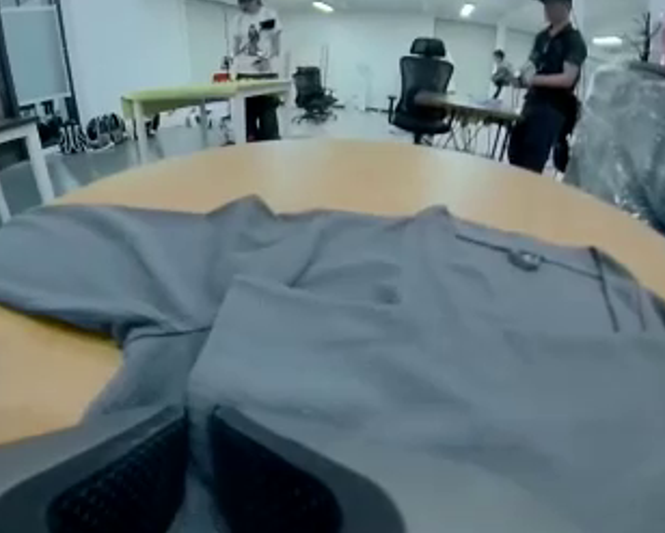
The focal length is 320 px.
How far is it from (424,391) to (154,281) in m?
0.180

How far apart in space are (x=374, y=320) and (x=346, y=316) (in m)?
0.018

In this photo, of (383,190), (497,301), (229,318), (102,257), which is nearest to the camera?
(229,318)

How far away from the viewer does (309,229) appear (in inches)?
11.60

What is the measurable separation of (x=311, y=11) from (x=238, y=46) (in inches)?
179.62

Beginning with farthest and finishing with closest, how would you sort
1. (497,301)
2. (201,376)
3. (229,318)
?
(497,301) → (229,318) → (201,376)

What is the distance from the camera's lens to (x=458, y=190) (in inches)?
18.85

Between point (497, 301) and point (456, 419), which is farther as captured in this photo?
point (497, 301)

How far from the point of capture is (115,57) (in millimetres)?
3297

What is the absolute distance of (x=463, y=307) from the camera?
0.243 m

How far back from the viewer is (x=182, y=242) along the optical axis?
0.828 ft

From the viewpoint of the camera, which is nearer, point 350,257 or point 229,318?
point 229,318

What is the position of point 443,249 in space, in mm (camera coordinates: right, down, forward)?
(101, -15, 312)

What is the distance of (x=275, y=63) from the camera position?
2667 millimetres

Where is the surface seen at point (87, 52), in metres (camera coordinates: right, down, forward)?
(-2.877, -2.836, 2.852)

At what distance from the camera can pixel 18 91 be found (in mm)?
2353

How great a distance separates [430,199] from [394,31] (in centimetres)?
694.2

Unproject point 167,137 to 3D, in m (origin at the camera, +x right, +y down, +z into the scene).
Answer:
(-2.172, -1.838, 3.900)

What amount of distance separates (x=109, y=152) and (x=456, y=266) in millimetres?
4151

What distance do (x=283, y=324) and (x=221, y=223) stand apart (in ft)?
0.443

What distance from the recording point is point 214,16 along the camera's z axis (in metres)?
5.128

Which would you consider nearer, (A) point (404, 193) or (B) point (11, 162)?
(A) point (404, 193)

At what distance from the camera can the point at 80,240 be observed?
0.232 m
